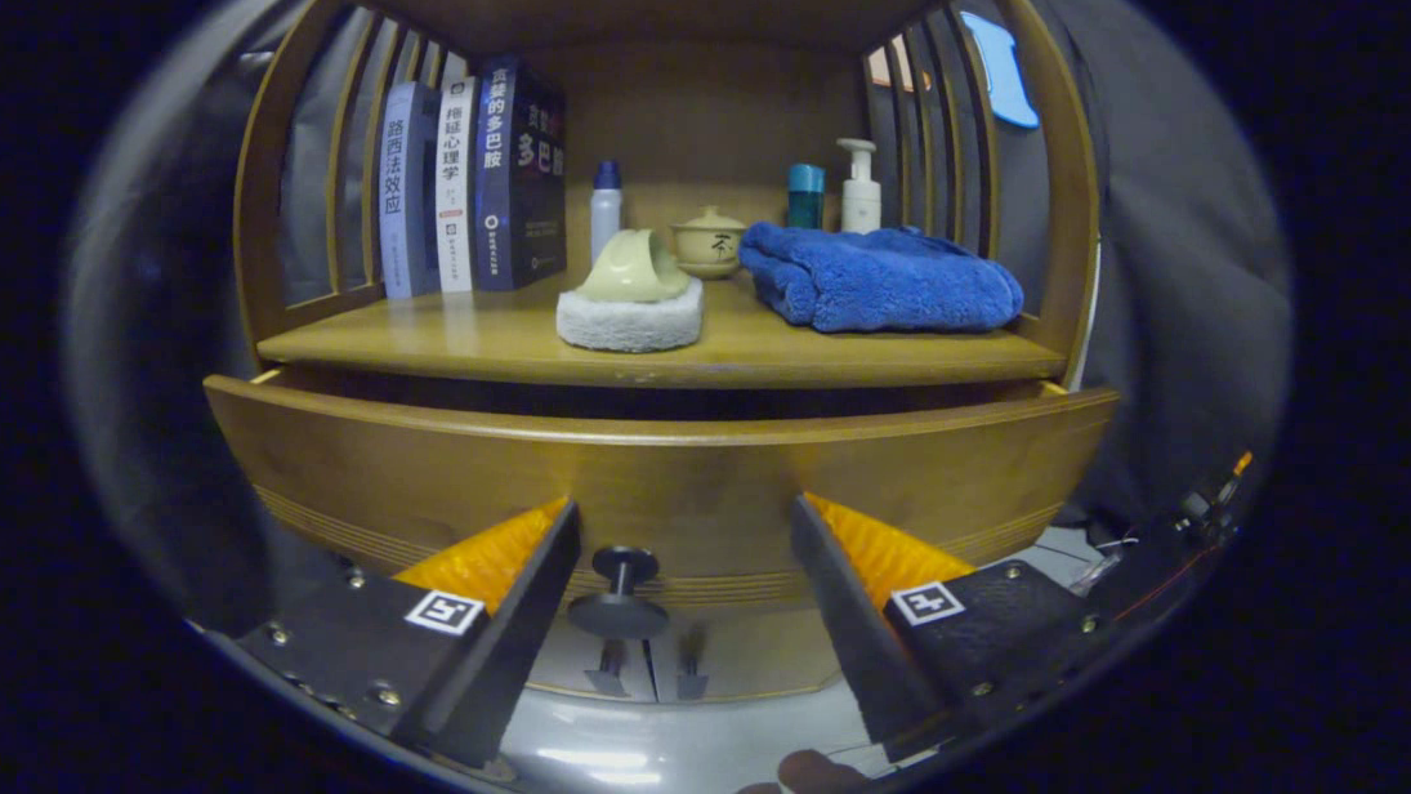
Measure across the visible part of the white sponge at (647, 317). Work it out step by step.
Physical size ≈ 7.3 cm
Edge pixels: (556, 326), (701, 313)
Size in the image = √((701 − 556)² + (326 − 313)²) = 146 px
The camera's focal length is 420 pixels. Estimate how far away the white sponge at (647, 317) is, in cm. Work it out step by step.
Depth = focal length × physical size ÷ size in the image = 420 × 7.3 ÷ 146 = 21.0 cm
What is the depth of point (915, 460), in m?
0.14
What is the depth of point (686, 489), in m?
0.14
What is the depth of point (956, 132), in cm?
26.8
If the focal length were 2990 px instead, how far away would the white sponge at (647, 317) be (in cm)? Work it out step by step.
Depth = focal length × physical size ÷ size in the image = 2990 × 7.3 ÷ 146 = 149.5 cm
